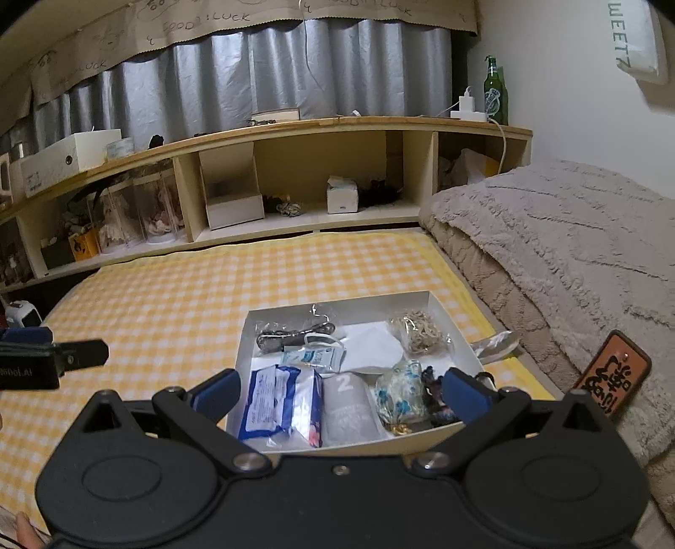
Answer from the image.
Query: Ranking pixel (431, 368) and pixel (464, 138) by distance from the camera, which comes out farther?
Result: pixel (464, 138)
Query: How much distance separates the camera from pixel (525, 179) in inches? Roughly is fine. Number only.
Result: 21
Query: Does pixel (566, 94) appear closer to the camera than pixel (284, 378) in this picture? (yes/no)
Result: no
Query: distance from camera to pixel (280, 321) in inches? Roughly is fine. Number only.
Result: 20
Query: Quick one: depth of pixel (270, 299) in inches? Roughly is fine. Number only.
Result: 24
